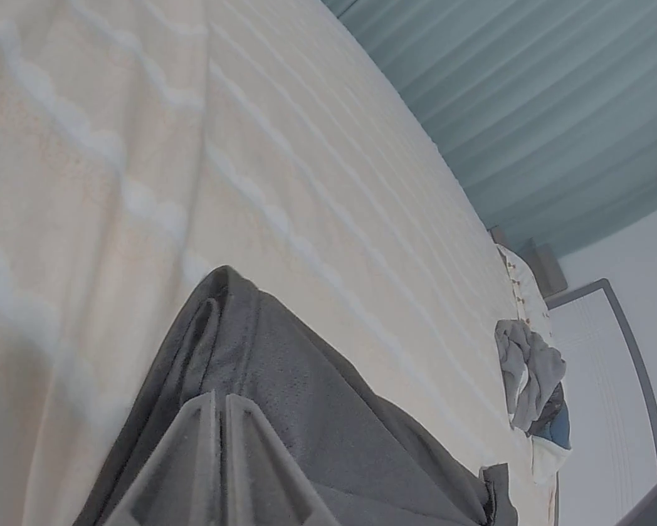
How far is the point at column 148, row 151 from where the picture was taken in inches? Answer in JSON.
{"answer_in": 5.7}
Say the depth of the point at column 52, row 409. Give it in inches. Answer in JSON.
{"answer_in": 3.0}
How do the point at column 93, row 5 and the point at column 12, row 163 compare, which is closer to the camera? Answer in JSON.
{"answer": "point at column 12, row 163"}
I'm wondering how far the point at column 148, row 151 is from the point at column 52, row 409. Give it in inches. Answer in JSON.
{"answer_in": 5.1}
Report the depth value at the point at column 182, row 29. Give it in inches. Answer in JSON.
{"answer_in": 8.1}
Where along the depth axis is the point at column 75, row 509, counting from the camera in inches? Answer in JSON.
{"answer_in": 2.7}
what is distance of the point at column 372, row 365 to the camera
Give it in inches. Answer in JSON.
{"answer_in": 9.7}
